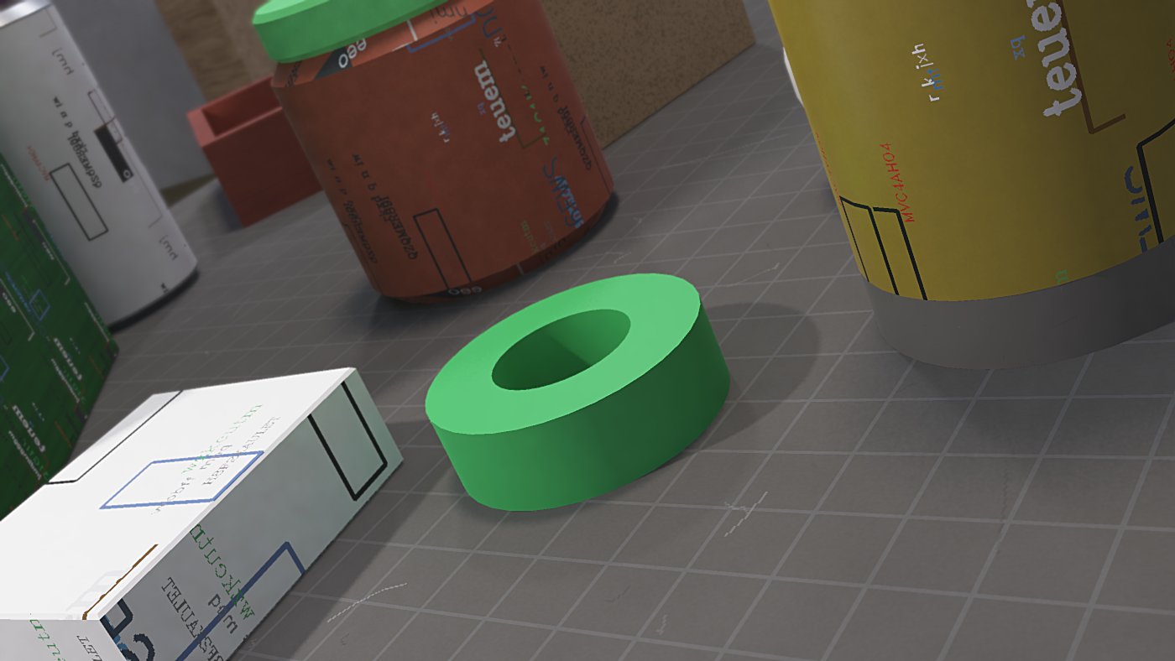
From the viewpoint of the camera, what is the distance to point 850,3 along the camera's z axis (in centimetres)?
21.7

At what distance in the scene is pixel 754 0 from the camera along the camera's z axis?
0.59 meters

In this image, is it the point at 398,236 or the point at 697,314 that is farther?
the point at 398,236

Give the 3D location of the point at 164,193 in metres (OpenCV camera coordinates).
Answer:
(-1.376, -0.447, 4.249)

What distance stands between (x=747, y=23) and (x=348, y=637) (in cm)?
34.0

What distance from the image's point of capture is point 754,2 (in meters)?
0.58

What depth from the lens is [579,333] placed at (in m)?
0.29

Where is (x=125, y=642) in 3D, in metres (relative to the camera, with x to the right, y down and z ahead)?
(-0.084, 0.056, 0.236)

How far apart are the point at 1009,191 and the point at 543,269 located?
181 millimetres

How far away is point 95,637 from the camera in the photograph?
0.24 m

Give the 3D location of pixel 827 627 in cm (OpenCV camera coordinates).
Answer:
(3.6, 4.5, 19.6)

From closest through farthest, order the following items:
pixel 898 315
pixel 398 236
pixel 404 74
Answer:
pixel 898 315, pixel 404 74, pixel 398 236

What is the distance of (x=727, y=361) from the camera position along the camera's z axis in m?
0.29

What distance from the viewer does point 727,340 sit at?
0.966 ft

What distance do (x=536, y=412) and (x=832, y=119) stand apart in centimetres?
7.9

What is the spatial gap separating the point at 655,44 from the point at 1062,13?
28.3 cm

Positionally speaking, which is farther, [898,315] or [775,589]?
[898,315]

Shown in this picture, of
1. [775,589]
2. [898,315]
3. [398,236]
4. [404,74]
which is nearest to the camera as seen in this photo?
[775,589]

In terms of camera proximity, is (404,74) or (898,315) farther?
(404,74)

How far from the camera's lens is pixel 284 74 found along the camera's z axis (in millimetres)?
372

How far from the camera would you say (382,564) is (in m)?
0.27

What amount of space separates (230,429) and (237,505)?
3.2 cm
